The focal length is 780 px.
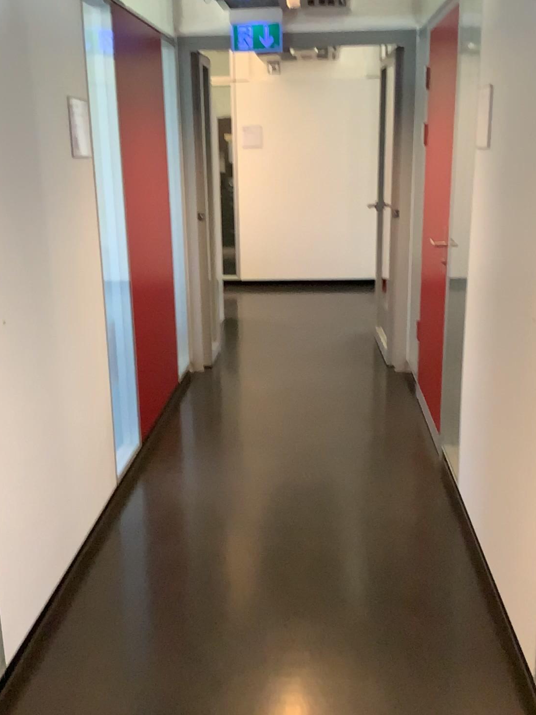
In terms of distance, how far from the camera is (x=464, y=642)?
2.45 m

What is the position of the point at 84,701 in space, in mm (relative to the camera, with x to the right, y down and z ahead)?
(-520, 972, 2222)

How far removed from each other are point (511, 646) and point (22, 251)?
74.1 inches

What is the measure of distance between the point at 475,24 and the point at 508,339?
1331 mm

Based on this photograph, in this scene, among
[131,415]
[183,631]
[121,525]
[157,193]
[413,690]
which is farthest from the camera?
[157,193]

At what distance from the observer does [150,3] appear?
15.8 feet

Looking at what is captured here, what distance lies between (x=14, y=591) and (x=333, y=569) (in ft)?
3.69

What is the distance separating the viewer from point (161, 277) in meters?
4.61

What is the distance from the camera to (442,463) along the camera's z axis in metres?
3.67

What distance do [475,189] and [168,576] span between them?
200 cm

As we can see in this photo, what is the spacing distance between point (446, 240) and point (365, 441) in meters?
1.12

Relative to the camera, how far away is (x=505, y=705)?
2.20 metres

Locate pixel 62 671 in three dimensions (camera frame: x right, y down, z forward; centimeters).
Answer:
(-62, 94, 235)

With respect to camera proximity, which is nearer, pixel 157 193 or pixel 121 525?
pixel 121 525

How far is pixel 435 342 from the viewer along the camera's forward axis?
12.5 ft

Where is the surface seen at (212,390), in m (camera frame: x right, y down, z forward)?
(-0.35, 0.21, 4.92)

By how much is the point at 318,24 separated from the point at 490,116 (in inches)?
109

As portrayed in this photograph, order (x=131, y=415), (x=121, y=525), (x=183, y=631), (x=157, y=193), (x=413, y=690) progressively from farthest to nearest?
1. (x=157, y=193)
2. (x=131, y=415)
3. (x=121, y=525)
4. (x=183, y=631)
5. (x=413, y=690)

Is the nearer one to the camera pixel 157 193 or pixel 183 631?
pixel 183 631

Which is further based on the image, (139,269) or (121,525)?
(139,269)

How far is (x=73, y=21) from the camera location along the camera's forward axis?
2.84m

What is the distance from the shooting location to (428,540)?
305cm

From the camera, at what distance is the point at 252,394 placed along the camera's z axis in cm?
484
